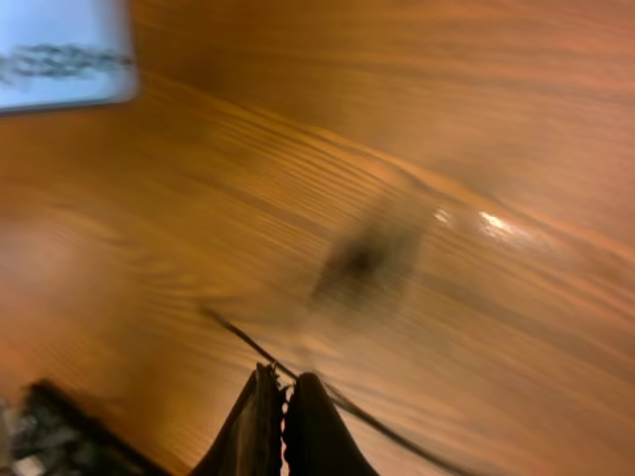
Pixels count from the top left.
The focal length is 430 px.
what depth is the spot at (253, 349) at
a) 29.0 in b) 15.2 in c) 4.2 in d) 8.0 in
b) 15.2 in
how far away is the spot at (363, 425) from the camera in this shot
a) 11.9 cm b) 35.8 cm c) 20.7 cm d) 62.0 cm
b) 35.8 cm
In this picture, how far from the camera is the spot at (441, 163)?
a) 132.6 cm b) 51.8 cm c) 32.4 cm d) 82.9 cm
c) 32.4 cm
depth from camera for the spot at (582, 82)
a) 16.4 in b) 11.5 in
b) 11.5 in
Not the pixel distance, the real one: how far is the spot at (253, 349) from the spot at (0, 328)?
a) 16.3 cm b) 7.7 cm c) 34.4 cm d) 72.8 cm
c) 34.4 cm
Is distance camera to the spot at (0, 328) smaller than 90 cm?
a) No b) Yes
b) Yes
